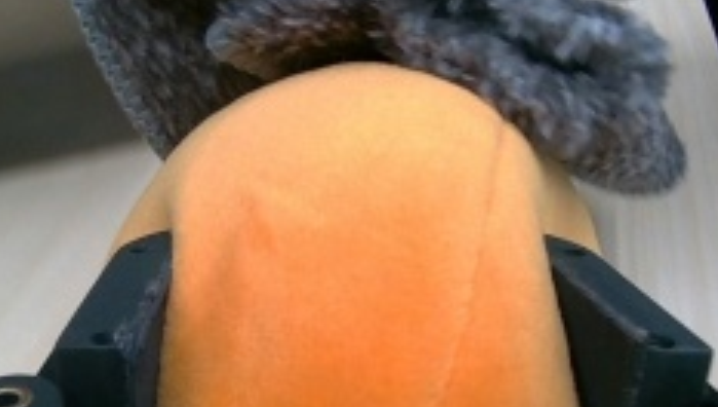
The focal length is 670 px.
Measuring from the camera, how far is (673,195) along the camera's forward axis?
0.945 ft

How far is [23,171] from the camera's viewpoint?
310 mm

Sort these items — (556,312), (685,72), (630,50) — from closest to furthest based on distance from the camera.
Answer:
(556,312) < (630,50) < (685,72)

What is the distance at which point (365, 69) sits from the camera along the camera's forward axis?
0.342 feet

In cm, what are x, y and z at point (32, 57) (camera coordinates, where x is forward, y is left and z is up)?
(27.6, 14.0, 6.3)

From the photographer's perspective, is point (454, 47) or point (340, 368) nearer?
point (340, 368)

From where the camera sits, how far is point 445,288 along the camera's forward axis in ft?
0.27

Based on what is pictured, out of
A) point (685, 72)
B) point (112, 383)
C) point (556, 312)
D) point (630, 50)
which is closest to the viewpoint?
point (112, 383)

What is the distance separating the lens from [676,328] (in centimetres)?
7.6

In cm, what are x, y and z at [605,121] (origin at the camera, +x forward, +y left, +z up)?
(12.2, -4.2, 1.4)

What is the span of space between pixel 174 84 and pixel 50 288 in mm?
153

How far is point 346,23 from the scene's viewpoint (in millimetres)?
113

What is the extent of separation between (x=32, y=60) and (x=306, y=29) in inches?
7.97

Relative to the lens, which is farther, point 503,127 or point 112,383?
point 503,127

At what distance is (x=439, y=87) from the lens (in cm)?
10.0

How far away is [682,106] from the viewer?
0.34 metres

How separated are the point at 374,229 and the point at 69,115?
260 millimetres

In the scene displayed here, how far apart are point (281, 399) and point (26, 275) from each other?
0.22 metres

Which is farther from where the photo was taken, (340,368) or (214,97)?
(214,97)

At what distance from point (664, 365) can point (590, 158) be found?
0.167 ft

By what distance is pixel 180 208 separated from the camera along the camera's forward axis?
90mm

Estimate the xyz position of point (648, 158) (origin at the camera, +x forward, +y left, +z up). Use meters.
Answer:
(0.125, -0.051, 0.008)
